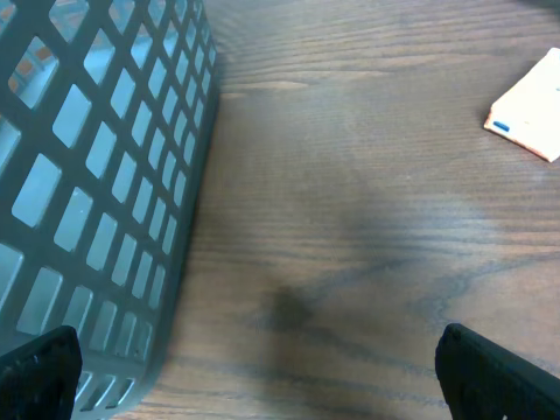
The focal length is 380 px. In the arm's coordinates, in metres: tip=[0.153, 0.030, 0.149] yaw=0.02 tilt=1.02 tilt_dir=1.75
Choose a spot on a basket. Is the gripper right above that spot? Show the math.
Basket: pixel (49, 100)
Where the gripper would land: (319, 399)
Gap right in the picture: about -0.073 m
Gap up in the picture: about 0.083 m
Picture right, in the arm's axes = (cos(yaw), sin(yaw)) = (cos(0.02), sin(0.02)) = (1.000, 0.020)
Picture up, in the arm's axes = (-sin(yaw), cos(yaw)) = (-0.020, 1.000)
Move = gap right * picture right + gap up * picture up = -0.073 * (1.000, 0.020) + 0.083 * (-0.020, 1.000) = (-0.075, 0.082) m
New position = tip + move = (0.153, 0.030) + (-0.075, 0.082) = (0.078, 0.112) m
Distance to move = sqrt((-0.075)^2 + 0.082^2) = 0.111 m
Lined up (within 0.02 m)? 0.111 >= 0.02, so no
